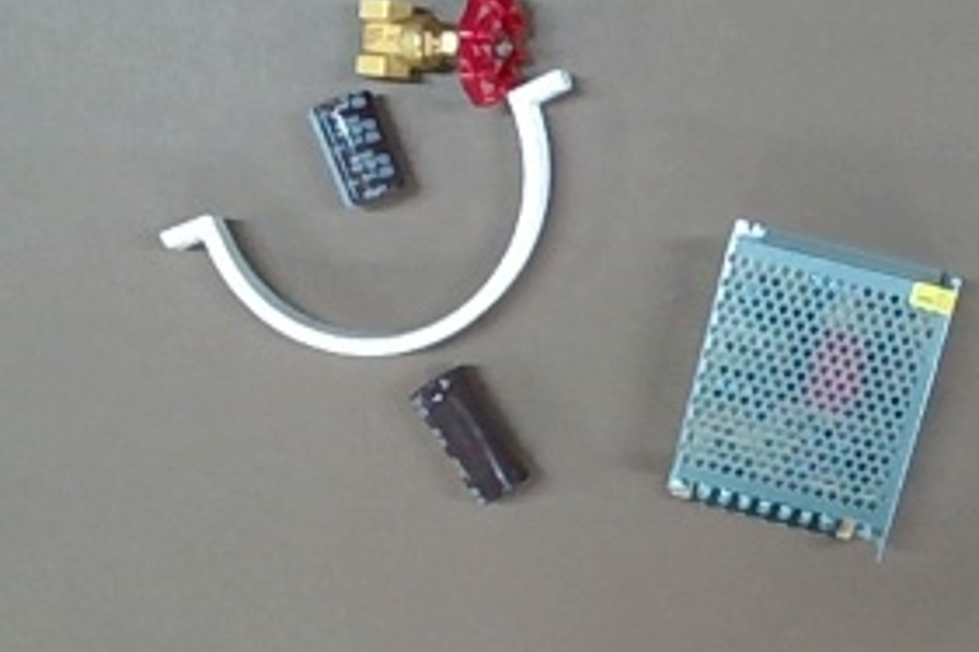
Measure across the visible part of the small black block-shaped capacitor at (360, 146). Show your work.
True size ≈ 5.1 cm
Edge pixels: (338, 95), (385, 204)
Size in pixels = sqrt((385 - 338)^2 + (204 - 95)^2) = 119 px
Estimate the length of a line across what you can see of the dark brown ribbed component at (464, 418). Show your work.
True size ≈ 6.6 cm
Edge pixels: (435, 374), (514, 493)
Size in pixels = sqrt((514 - 435)^2 + (493 - 374)^2) = 143 px
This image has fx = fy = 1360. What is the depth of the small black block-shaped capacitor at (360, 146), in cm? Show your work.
Distance = focal length * true size / size in pixels = 1360 * 5.1 / 119 = 58.3 cm
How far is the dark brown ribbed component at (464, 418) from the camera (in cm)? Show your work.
Distance = focal length * true size / size in pixels = 1360 * 6.6 / 143 = 62.8 cm
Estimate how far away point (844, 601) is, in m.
0.640
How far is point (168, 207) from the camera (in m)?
0.632
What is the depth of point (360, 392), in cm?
64.0
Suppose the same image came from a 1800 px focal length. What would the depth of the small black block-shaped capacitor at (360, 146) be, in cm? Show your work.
Distance = focal length * true size / size in pixels = 1800 * 5.1 / 119 = 77.1 cm
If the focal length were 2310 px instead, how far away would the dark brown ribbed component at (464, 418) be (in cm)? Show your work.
Distance = focal length * true size / size in pixels = 2310 * 6.6 / 143 = 106.6 cm
